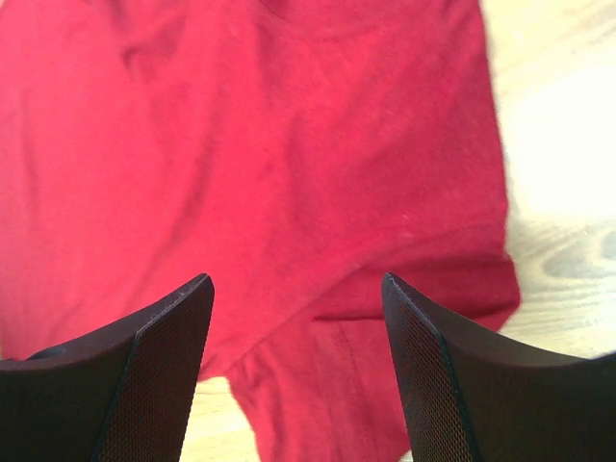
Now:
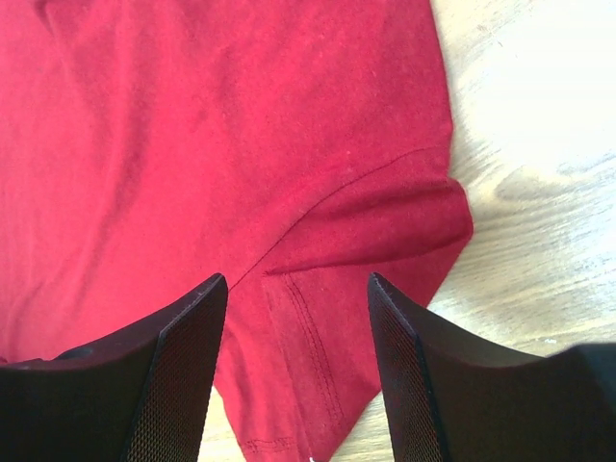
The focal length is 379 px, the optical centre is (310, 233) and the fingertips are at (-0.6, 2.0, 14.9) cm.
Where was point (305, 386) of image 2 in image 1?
[344, 431]
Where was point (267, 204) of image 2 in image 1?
[322, 255]
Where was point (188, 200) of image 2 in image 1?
[244, 242]
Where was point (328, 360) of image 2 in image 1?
[369, 407]
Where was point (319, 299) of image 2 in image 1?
[365, 348]
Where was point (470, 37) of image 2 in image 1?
[526, 129]
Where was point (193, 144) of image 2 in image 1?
[256, 192]
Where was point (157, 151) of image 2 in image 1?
[218, 193]
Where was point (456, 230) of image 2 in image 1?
[504, 298]
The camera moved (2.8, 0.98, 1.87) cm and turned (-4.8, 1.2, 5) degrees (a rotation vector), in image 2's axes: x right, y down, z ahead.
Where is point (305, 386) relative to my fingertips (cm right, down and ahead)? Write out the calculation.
Same point in image 1: (344, 431)
Lens distortion: small
With the camera's turn undone = (344, 431) rotated by (4.8, -1.2, -5) degrees = (350, 389)
Shift in x = 350 - 305 = 45 px
Pixels from centre = 350 - 310 = 40 px
Depth = (focal length * move right - pixels from centre * move ahead) / shift = (379 * 2.8 - 40 * 1.87) / 45 = (1061.2 - 74.8) / 45 = 986.4 / 45 = 21.9 cm
Right of the camera = (x - centre x) * depth / focal length = (305 - 310) * 21.9 / 379 = -0.3 cm
Down from the camera = (y - centre y) * depth / focal length = (386 - 233) * 21.9 / 379 = 8.8 cm
Offset = (right, down, depth) - fingertips = (-0.3, 8.8, 21.9) - (-0.6, 2.0, 14.9) = (0.3, 6.8, 7.0) cm
Would the fingertips close on that exact spot? no
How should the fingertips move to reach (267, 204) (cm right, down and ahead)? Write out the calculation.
Same point in image 1: (322, 255)
Lens distortion: small
With the camera's turn undone = (322, 255) rotated by (4.8, -1.2, -5) degrees = (315, 222)
Shift in x = 315 - 267 = 48 px
Pixels from centre = 315 - 310 = 5 px
Depth = (focal length * move right - pixels from centre * move ahead) / shift = (379 * 2.8 - 5 * 1.87) / 48 = (1061.2 - 9.35) / 48 = 1051.85 / 48 = 21.9 cm
Right of the camera = (x - centre x) * depth / focal length = (267 - 310) * 21.9 / 379 = -2.5 cm
Down from the camera = (y - centre y) * depth / focal length = (204 - 233) * 21.9 / 379 = -1.7 cm
Offset = (right, down, depth) - fingertips = (-2.5, -1.7, 21.9) - (-0.6, 2.0, 14.9) = (-1.9, -3.7, 7.0) cm
Would the fingertips close on that exact spot? no
